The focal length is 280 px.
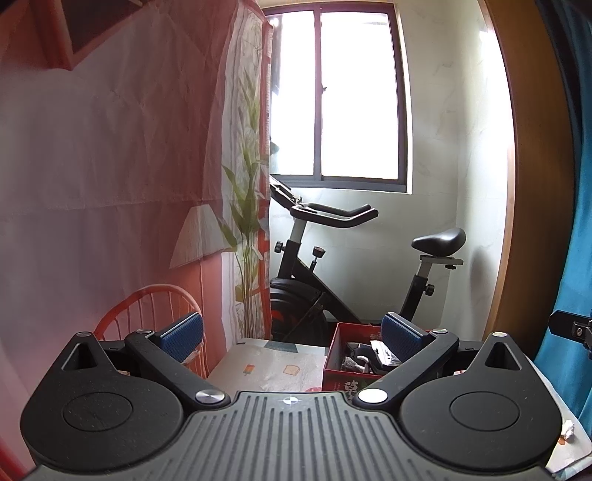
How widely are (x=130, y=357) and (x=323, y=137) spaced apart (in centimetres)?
159.7

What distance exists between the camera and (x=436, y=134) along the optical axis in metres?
1.219

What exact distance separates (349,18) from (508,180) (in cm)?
143.7

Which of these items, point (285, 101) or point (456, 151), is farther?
point (285, 101)

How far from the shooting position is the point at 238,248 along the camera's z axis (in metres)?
0.827

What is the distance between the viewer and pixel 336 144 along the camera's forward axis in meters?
1.500

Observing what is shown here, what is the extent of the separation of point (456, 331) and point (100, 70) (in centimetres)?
153.8

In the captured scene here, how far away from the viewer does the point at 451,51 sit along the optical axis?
106.6 cm

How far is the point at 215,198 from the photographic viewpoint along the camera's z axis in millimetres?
647

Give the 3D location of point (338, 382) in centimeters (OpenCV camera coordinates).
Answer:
(9.5, 27.1, 50.9)

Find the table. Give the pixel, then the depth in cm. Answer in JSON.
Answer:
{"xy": [266, 366], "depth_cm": 71.7}

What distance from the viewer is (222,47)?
1.837ft

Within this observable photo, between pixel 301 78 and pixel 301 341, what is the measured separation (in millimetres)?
1506

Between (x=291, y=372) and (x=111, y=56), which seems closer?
(x=111, y=56)

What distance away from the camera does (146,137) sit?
0.385 metres

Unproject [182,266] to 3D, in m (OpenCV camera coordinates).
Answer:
(-0.223, 0.036, 0.534)

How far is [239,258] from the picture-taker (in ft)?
2.762

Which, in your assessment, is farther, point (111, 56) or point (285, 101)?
point (285, 101)
